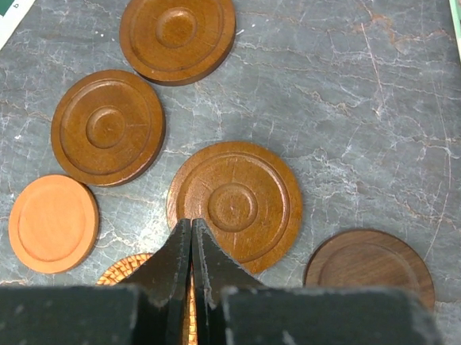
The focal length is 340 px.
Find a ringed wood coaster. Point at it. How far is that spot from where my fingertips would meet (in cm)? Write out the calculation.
Where the fingertips would meet: at (192, 225), depth ≈ 14.9 cm
Ringed wood coaster: at (109, 115), depth ≈ 31.7 cm
Ahead = object depth − fingertip depth = 31.7 − 14.9 = 16.8 cm
Right of the fingertips ≈ -7.8 cm
Down from the fingertips ≈ -8.3 cm
Straight-line distance = √(ahead² + right² + down²) = √(16.8² + (-7.8)² + (-8.3)²) = 20.3 cm
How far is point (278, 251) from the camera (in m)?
0.265
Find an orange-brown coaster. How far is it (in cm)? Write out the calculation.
Position in the image: (52, 224)
Opposite edges: (35, 269), (72, 179)
Size in the image = √((72 − 35)² + (269 − 179)²) = 97 px
Physical size ≈ 8.8 cm
Distance from the camera = focal length × physical size ÷ size in the image = 340 × 8.8 ÷ 97 = 30.8 cm
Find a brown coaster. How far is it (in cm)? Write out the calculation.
Position in the image: (176, 28)
Opposite edges: (120, 40), (233, 40)
Size in the image = 233 − 120 = 113 px
Physical size ≈ 10.7 cm
Distance from the camera = focal length × physical size ÷ size in the image = 340 × 10.7 ÷ 113 = 32.2 cm
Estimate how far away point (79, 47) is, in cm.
34.2
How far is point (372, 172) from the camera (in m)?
0.269
